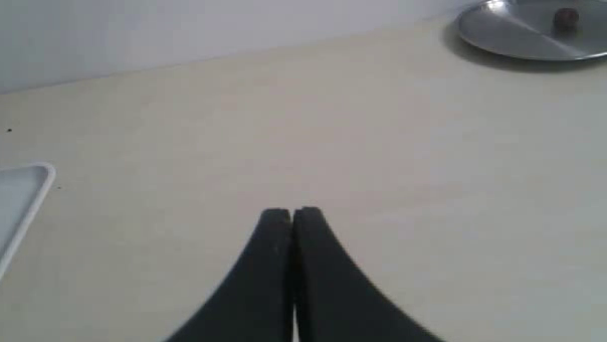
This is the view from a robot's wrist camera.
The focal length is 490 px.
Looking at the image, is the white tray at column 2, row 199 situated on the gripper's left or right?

Looks like left.

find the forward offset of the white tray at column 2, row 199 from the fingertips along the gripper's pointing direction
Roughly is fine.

30 centimetres from the fingertips.

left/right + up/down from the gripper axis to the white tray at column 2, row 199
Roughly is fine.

It's 25 centimetres to the left and 16 centimetres down.

